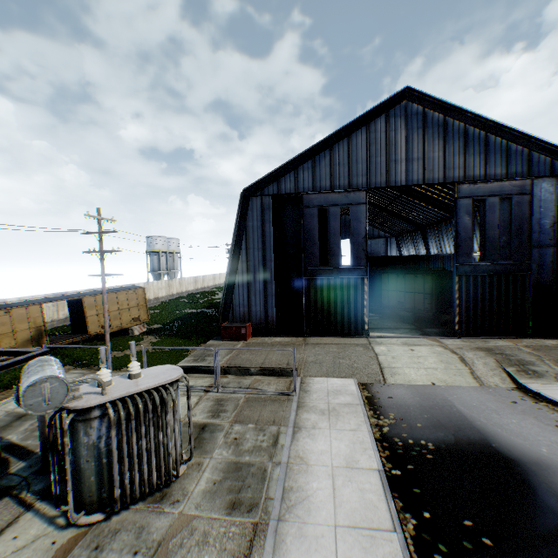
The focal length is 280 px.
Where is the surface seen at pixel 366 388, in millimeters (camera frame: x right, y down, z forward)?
(4286, 5353, 13648)

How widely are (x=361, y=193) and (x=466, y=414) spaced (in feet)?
46.9

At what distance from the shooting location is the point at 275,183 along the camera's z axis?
20.5 metres

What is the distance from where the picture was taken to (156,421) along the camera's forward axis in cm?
761

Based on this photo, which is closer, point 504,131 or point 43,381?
point 43,381

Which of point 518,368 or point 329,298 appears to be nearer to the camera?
point 518,368

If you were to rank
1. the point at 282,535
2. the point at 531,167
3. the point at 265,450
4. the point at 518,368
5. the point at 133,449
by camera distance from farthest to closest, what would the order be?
the point at 531,167 → the point at 518,368 → the point at 265,450 → the point at 133,449 → the point at 282,535

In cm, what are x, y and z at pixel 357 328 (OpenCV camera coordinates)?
(569, 355, 2012)

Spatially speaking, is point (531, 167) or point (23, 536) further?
point (531, 167)

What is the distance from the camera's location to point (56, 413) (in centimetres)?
657

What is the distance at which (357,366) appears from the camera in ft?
50.8

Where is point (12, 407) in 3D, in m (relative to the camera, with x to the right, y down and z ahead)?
(-11.88, 5.74, 12.45)

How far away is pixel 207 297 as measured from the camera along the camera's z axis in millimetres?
51438

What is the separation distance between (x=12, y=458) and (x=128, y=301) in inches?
676

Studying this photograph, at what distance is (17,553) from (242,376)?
32.2 feet

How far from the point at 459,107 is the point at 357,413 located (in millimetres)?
19906

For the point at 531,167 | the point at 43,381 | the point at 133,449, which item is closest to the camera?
the point at 43,381

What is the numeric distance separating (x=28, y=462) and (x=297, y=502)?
339 inches

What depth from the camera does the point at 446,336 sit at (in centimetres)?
1938

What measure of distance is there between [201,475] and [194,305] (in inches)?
1372

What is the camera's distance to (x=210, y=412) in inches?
452

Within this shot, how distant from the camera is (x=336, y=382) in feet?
45.9

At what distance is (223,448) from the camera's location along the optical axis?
363 inches
